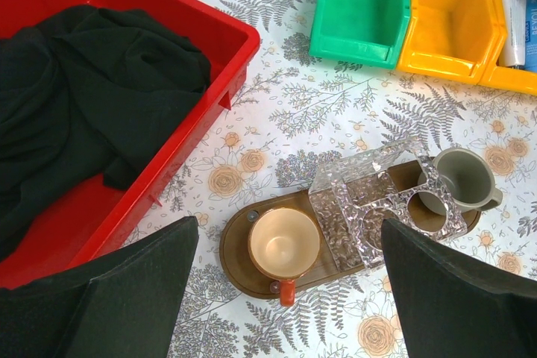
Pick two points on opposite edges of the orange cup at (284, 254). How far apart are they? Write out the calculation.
Actual size ≈ 5.9 cm
Endpoints: (249, 235), (310, 268)
Size in the image = √((310 − 249)² + (268 − 235)²) = 69 px
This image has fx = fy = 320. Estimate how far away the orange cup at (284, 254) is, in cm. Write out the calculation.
Depth = focal length × actual size ÷ size in the image = 320 × 5.9 ÷ 69 = 27.4 cm
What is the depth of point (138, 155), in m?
0.31
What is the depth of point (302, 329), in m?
0.33
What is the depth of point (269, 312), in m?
0.33
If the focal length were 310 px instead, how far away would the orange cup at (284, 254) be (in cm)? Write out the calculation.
Depth = focal length × actual size ÷ size in the image = 310 × 5.9 ÷ 69 = 26.5 cm
